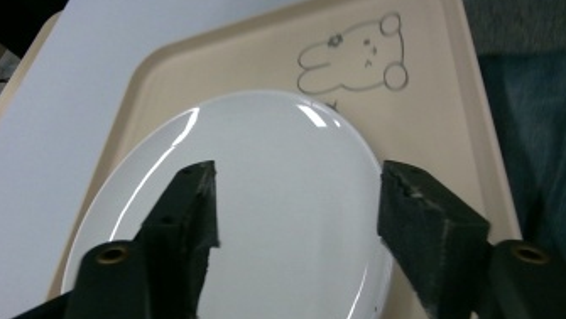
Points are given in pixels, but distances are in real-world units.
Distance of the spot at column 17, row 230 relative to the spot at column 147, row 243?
roughly 287 mm

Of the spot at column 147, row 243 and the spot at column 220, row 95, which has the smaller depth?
the spot at column 147, row 243

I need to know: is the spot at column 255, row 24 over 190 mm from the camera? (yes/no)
yes

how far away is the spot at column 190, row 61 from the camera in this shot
roughly 313 mm

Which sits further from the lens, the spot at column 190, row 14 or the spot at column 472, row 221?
the spot at column 190, row 14

